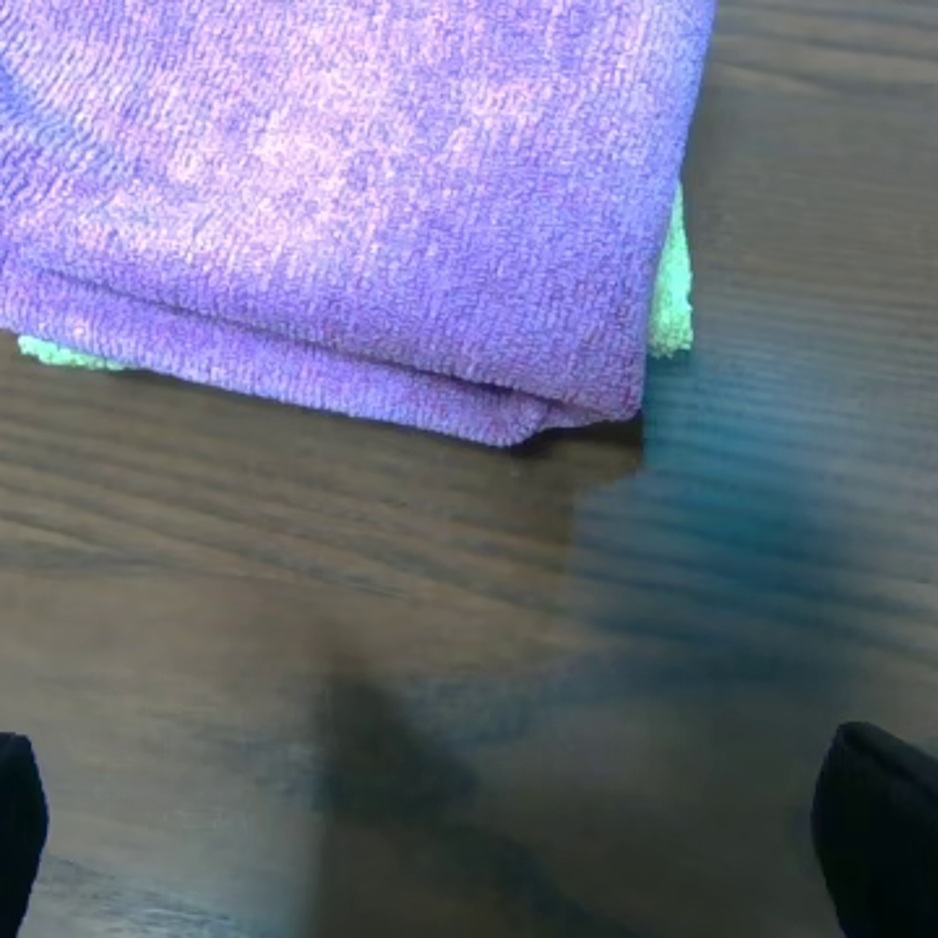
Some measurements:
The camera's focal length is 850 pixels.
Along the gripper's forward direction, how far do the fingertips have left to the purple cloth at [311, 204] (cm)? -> Still 9.1 cm.
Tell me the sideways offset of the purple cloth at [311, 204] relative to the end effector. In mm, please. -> 18 mm left, roughly.
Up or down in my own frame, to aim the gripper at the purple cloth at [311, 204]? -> Shift up.
